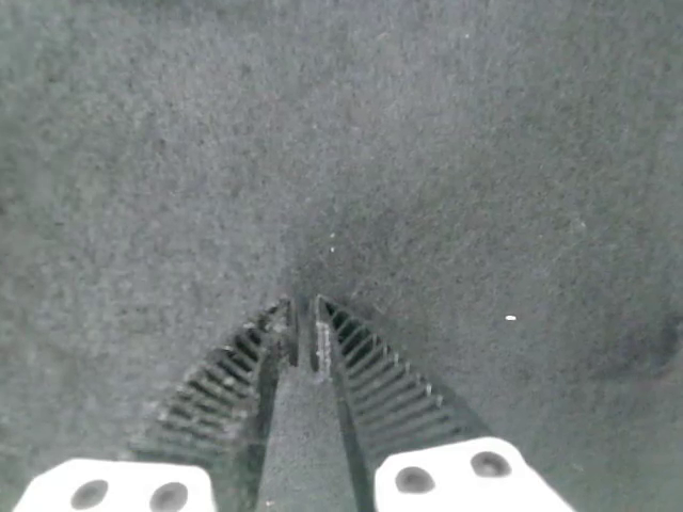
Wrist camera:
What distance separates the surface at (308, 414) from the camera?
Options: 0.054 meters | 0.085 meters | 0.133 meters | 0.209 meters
0.133 meters
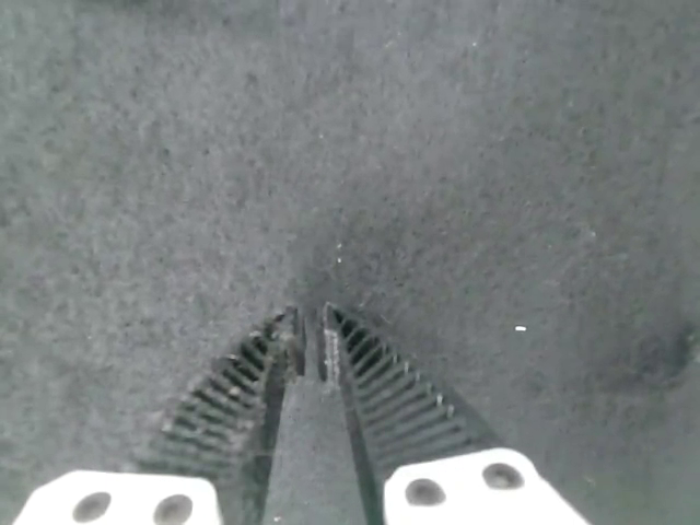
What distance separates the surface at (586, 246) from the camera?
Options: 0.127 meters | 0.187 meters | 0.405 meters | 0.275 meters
0.127 meters
